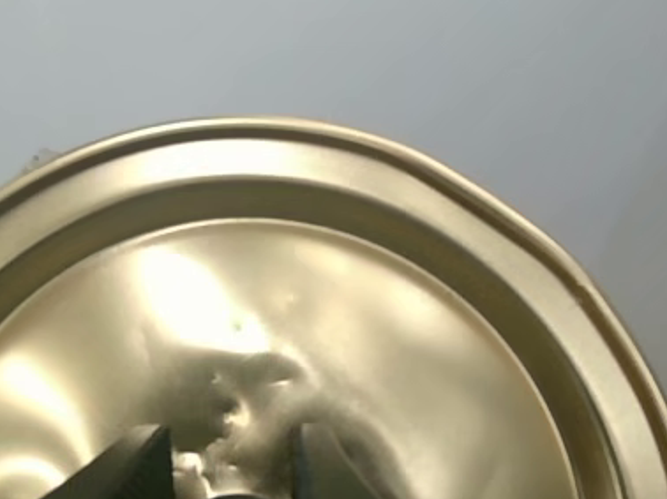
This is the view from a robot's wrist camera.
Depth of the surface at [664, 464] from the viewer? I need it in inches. 5.2
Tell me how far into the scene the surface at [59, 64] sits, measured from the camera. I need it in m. 0.443
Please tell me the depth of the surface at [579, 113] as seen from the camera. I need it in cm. 53.6
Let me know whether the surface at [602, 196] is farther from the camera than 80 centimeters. No.
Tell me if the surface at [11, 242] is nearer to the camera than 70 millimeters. No.
